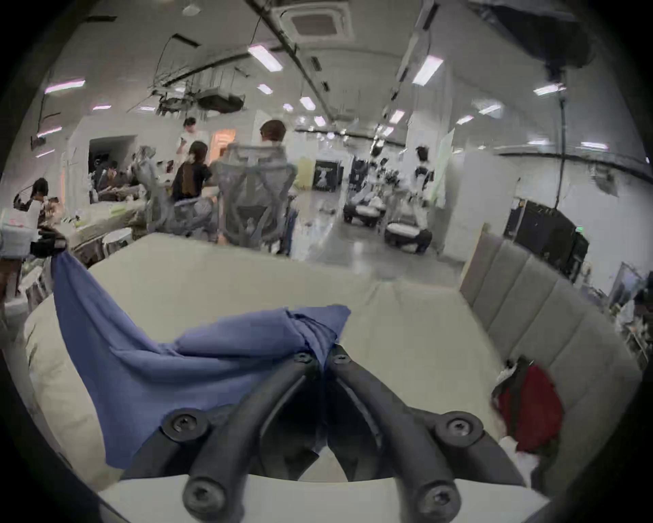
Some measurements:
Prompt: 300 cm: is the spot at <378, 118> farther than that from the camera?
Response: yes

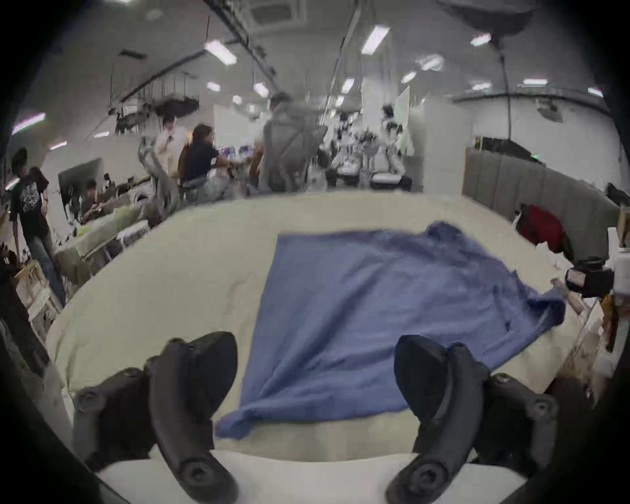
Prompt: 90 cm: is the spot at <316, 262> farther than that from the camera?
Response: no

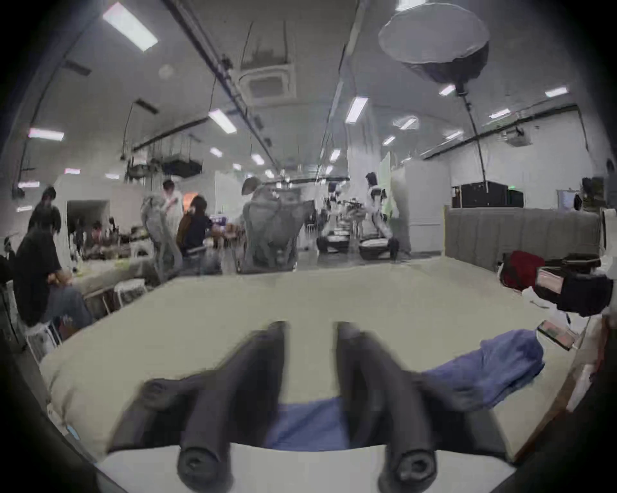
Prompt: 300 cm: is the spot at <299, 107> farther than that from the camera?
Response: yes

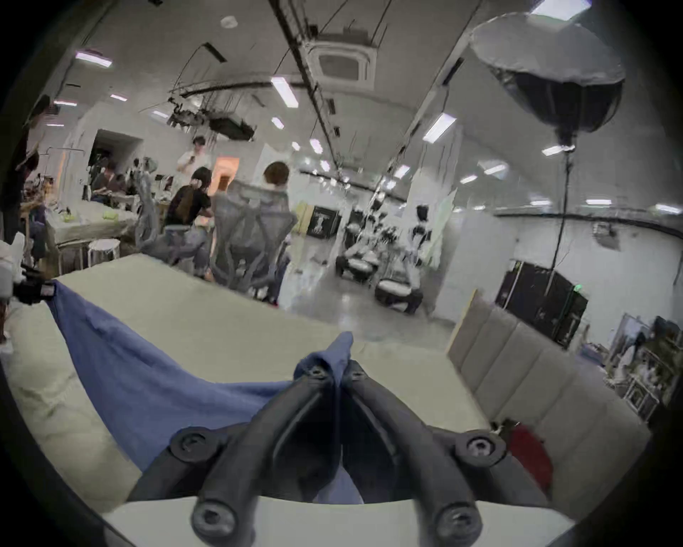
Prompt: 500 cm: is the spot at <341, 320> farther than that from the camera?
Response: no

